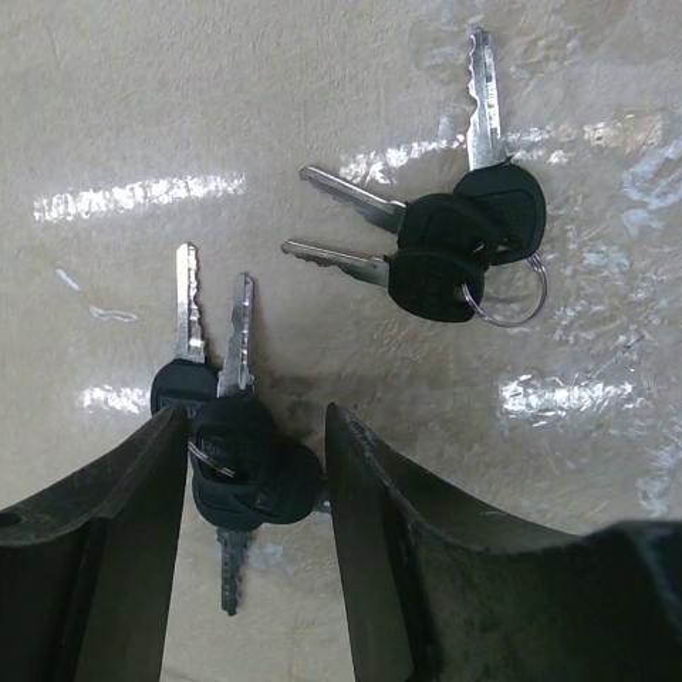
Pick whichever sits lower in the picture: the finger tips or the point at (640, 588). In the picture, the point at (640, 588) appears lower than the finger tips.
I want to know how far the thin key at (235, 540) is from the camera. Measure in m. Close to 0.182 meters.
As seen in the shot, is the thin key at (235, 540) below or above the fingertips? The thin key at (235, 540) appears below the fingertips in the shot.
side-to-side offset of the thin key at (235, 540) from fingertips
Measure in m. For the thin key at (235, 540): 0.007 meters to the left.
